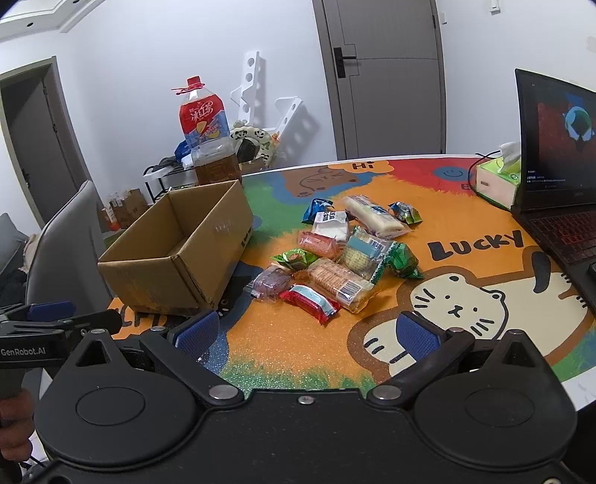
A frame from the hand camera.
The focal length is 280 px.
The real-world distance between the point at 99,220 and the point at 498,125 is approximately three hundred forty-five centimetres.
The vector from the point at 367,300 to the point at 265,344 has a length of twelve centimetres.
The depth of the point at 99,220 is two hundred thirty-seven centimetres.
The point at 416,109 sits one hundred seventy-six centimetres from the camera.
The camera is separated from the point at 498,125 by one hundred six centimetres.
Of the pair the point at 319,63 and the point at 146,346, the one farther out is the point at 319,63.
